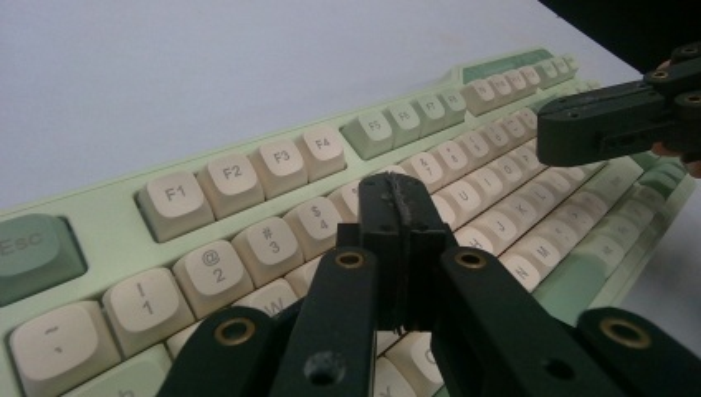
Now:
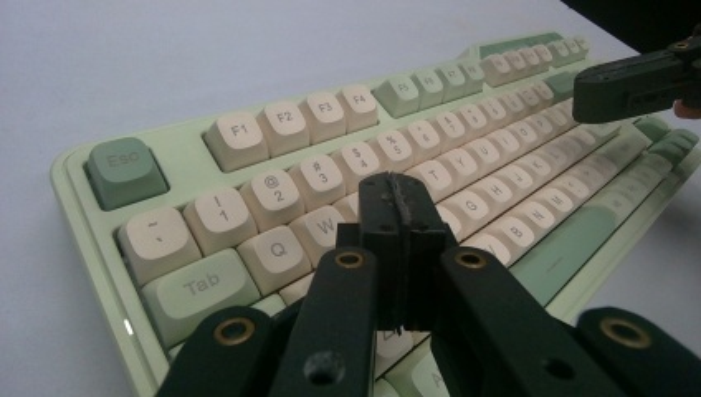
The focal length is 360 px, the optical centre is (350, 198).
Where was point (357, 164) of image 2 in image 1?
[316, 225]
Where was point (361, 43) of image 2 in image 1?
[336, 62]
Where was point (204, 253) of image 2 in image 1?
[124, 355]
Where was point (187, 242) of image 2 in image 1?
[97, 348]
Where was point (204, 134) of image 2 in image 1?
[136, 195]
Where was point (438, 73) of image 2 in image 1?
[415, 106]
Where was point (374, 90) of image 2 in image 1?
[343, 127]
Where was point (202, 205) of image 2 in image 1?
[120, 298]
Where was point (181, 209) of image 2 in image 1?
[98, 297]
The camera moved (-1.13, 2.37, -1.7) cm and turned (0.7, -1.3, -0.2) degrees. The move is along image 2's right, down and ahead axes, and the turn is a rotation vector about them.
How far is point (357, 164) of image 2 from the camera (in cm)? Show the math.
In image 1: (316, 225)
Lens distortion: small
Corrected for the turn = (316, 225) rotated by (-0.7, 1.3, 0.2) degrees = (324, 229)
Parallax in y = 229 - 164 = 65 px
Pixels from centre = 229 - 198 = 31 px
Depth = (focal length * move down - pixels from centre * move ahead) / parallax = (360 * 2.37 - 31 * (-1.7)) / 65 = (853.2 - (-52.7)) / 65 = 905.9 / 65 = 13.9 cm
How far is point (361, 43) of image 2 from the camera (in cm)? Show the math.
In image 1: (336, 62)
Lens distortion: small
Corrected for the turn = (336, 62) rotated by (-0.7, 1.3, 0.2) degrees = (345, 67)
Parallax in y = 67 - 43 = 24 px
Pixels from centre = 67 - 198 = -131 px
Depth = (focal length * move down - pixels from centre * move ahead) / parallax = (360 * 2.37 - (-131) * (-1.7)) / 24 = (853.2 - 222.7) / 24 = 630.5 / 24 = 26.3 cm
